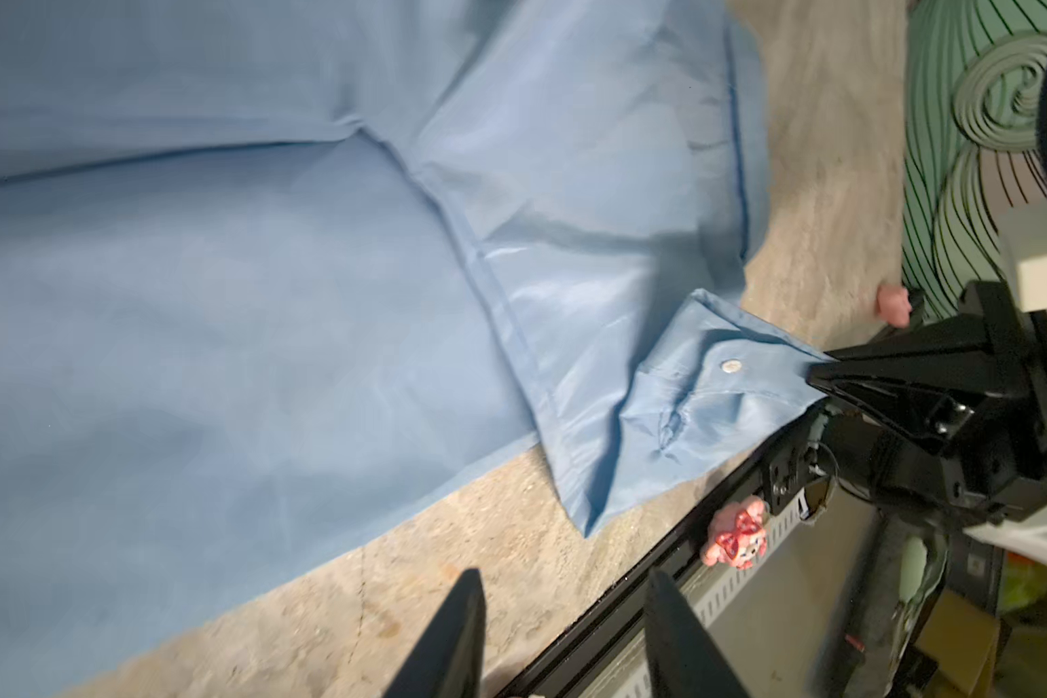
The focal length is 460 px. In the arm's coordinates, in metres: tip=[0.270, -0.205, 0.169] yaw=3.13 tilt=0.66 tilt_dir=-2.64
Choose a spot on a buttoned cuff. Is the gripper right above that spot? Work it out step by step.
Buttoned cuff: pixel (718, 375)
Where the gripper would land: (385, 404)
Offset right in the picture ≈ 0.189 m
Offset up in the picture ≈ -0.009 m (as if seen from straight overhead; perspective puts the point's pixel above the landing spot)
Picture right, in the arm's axes = (cos(yaw), sin(yaw)) = (cos(3.13), sin(3.13)) = (-1.000, 0.012)
Picture up, in the arm's axes = (-sin(yaw), cos(yaw)) = (-0.012, -1.000)
Move = offset right × picture right + offset up × picture up = 0.189 × (-1.000, 0.012) + (-0.009) × (-0.012, -1.000) = (-0.189, 0.011) m
New position = tip + move = (0.270, -0.205) + (-0.189, 0.011) = (0.081, -0.194) m
Distance to move = √((-0.189)² + 0.011²) = 0.189 m
Lined up (within 0.02 m)? 0.189 ≥ 0.02, so no
